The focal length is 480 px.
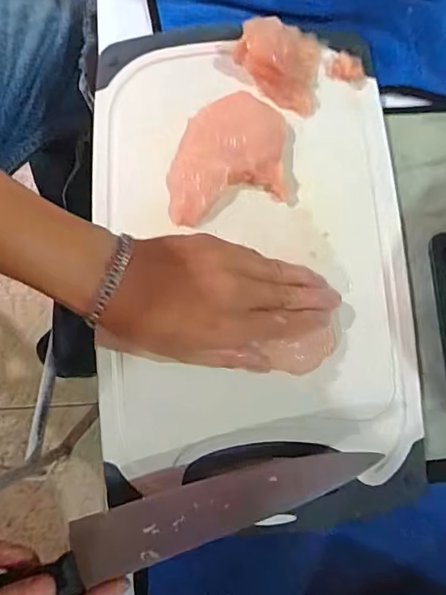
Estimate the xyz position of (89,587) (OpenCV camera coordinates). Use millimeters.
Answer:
(-77, 167, 285)

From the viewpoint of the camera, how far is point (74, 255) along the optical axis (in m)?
0.289

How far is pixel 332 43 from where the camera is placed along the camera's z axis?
392 mm

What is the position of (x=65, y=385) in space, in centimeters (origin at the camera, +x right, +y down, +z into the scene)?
(-28.1, 15.7, 86.2)

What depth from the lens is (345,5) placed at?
0.391 metres

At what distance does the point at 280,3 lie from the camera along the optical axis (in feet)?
1.293

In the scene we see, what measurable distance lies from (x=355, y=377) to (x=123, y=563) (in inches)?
7.69

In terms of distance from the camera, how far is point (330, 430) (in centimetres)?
34.7

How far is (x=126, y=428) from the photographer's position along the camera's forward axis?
349 mm

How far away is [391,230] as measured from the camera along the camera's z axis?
1.223 ft

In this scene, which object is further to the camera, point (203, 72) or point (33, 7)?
point (33, 7)

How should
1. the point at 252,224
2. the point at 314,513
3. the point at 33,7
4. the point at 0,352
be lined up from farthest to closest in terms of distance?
the point at 0,352, the point at 33,7, the point at 252,224, the point at 314,513

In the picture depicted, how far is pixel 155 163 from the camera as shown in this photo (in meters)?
0.372

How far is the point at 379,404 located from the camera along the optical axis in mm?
353

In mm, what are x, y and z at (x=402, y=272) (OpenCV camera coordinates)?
(138, -19, 367)

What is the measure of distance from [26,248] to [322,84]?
266 mm

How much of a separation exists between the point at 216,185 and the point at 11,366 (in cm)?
64.0

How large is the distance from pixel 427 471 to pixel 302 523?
99mm

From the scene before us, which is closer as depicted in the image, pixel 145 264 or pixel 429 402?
pixel 145 264

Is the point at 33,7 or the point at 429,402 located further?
the point at 33,7

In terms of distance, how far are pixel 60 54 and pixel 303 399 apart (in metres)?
0.382

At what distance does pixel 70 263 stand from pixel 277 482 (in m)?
0.188

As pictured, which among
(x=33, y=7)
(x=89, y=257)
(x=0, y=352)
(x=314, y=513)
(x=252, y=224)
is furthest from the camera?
(x=0, y=352)
